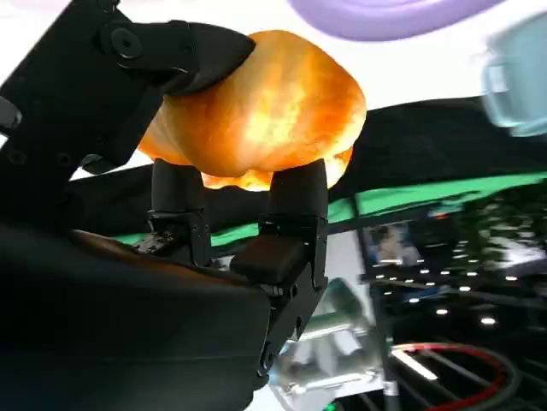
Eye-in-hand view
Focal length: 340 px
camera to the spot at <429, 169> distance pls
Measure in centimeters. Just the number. 78.7
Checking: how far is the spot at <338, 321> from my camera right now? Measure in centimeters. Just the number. 130.5
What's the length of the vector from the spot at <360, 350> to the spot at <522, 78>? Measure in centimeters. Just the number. 133.6
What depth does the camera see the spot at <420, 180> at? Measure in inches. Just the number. 30.7
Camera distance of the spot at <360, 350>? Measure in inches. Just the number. 56.0
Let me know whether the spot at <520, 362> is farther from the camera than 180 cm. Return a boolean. True
